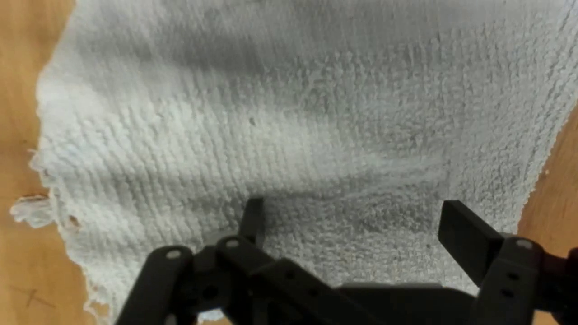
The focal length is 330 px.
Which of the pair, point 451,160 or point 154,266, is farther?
point 451,160

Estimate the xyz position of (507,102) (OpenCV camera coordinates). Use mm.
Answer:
(97, -28, 147)

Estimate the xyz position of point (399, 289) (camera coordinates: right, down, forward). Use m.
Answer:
(0.031, 0.036, 0.094)

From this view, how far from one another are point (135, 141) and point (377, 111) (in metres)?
0.105

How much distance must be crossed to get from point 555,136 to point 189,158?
173 mm

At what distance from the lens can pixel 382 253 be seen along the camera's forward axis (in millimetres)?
170

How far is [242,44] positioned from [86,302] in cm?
16.0

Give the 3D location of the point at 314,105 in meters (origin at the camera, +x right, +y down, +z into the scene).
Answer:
(0.010, -0.025, 0.143)

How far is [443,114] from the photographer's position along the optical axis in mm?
147

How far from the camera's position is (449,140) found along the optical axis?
152 mm

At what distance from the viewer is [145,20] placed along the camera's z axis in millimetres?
127

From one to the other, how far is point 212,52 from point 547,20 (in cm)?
13.8

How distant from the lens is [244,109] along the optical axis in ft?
0.462

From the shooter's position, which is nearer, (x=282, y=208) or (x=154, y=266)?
(x=154, y=266)

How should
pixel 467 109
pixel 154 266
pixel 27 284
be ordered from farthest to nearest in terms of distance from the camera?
pixel 27 284 > pixel 467 109 > pixel 154 266

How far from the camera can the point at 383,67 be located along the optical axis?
13.9 cm

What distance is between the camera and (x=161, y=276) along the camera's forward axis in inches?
3.79

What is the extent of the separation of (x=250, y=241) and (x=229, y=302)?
0.86 inches

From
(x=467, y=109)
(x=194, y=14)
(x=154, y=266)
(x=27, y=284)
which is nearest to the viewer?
(x=154, y=266)

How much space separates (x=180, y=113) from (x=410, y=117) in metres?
0.099

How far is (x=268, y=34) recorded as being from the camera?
131 millimetres

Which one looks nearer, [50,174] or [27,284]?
[50,174]

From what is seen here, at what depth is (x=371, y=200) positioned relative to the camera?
0.525ft
